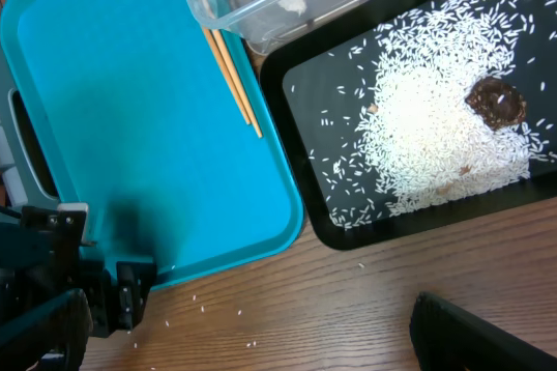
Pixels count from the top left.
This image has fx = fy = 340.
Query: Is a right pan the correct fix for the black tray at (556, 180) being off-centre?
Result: yes
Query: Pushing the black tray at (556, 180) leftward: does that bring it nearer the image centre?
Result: yes
